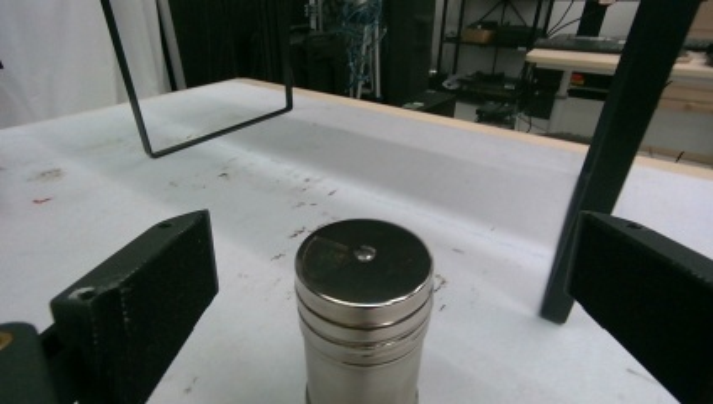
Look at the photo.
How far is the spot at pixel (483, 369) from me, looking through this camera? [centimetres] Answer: approx. 16.2 cm
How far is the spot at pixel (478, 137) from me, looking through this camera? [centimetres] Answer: approx. 41.0 cm
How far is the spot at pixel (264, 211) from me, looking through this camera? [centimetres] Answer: approx. 27.4 cm
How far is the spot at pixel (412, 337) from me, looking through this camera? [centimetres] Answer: approx. 10.2 cm
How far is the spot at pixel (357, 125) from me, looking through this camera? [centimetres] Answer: approx. 44.2 cm
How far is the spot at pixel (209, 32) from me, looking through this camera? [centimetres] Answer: approx. 185.2 cm
